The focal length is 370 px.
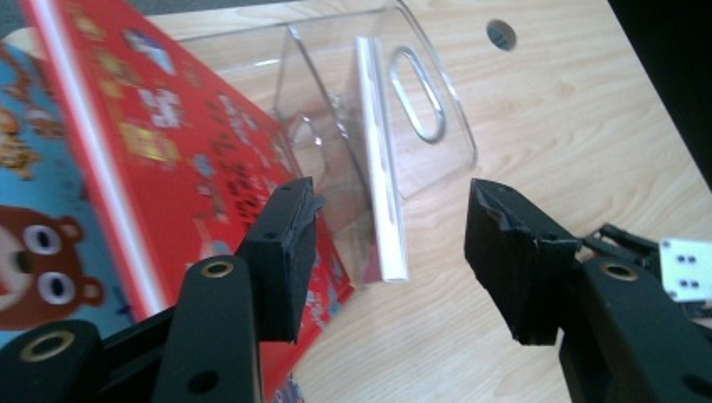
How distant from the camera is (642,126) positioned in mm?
539

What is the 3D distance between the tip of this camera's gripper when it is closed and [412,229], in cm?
27.8

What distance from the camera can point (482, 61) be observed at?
47.8 cm

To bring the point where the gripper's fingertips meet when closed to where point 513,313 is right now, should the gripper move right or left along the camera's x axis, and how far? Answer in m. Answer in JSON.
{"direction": "right", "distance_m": 0.025}

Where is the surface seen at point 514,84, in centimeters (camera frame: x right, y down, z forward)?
(21.1, -15.6, 48.3)

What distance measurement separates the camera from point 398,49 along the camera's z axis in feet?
0.929

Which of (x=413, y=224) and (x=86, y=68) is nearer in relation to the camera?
(x=86, y=68)

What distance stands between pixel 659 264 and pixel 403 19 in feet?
1.081

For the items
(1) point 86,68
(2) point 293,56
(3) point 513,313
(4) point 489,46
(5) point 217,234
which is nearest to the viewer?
(3) point 513,313

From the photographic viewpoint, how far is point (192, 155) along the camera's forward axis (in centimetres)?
16.4

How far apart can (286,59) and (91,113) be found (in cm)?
19.2

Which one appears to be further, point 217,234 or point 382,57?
point 382,57

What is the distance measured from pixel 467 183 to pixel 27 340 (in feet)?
1.341

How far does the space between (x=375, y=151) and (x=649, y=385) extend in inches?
8.16

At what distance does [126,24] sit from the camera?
0.162 meters

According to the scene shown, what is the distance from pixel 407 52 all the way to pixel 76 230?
23.6 cm

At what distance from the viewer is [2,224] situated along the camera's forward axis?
4.66 inches

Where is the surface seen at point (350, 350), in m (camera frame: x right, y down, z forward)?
(-0.005, 0.137, 0.334)

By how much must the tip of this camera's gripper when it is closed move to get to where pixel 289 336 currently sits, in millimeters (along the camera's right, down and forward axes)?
(-24, 28, -31)

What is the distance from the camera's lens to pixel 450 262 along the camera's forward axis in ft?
1.274

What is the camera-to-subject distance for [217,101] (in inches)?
8.91

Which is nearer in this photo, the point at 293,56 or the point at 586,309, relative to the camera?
the point at 586,309

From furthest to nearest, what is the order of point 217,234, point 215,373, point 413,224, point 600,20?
point 600,20 > point 413,224 > point 217,234 > point 215,373

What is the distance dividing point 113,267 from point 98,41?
0.092 metres

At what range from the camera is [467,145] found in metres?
0.257

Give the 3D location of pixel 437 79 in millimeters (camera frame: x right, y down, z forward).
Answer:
(58, -87, 260)

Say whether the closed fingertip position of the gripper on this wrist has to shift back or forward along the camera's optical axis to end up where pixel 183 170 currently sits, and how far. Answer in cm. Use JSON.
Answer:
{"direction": "forward", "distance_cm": 4.0}
